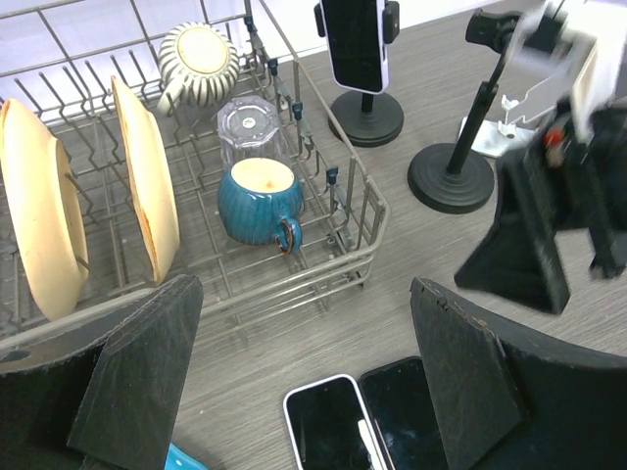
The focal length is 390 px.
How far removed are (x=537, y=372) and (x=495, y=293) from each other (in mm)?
205

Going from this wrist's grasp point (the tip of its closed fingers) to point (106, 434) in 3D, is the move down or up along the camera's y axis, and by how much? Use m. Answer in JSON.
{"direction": "down", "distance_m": 0.023}

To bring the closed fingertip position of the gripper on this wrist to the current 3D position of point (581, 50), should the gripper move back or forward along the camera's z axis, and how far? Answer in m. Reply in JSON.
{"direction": "forward", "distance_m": 0.039}

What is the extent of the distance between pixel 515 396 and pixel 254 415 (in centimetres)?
34.7

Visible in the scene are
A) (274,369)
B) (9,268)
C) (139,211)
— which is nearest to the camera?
(139,211)

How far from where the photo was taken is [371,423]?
1.176 feet

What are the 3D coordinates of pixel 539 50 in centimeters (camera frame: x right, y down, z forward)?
(11.9, -9.9, 20.1)

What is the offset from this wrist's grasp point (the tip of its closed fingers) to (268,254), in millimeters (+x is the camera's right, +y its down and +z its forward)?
(-51, 2, 311)

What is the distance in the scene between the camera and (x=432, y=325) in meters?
0.12

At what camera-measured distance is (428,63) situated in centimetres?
64.3

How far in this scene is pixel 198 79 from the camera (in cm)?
46.9

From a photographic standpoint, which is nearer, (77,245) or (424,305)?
(424,305)

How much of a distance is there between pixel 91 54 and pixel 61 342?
59.0 cm

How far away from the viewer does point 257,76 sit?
1.962ft

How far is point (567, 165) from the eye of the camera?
19.6 cm

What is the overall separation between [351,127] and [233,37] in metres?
0.25

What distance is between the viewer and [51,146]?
1.039 ft

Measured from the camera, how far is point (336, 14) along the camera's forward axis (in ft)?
1.35

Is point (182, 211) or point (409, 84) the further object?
point (409, 84)

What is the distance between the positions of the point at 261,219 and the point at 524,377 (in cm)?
30.8

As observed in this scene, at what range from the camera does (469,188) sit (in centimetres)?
48.9

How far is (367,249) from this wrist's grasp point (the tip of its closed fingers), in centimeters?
14.6

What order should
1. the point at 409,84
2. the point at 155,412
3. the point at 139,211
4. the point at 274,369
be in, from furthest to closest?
1. the point at 409,84
2. the point at 274,369
3. the point at 139,211
4. the point at 155,412

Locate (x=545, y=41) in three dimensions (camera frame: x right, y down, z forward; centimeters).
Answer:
(12.0, -10.1, 19.7)

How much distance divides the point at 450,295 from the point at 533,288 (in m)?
0.14

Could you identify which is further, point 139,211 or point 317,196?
point 317,196

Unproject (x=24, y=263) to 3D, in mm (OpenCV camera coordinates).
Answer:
(-203, 19, 267)
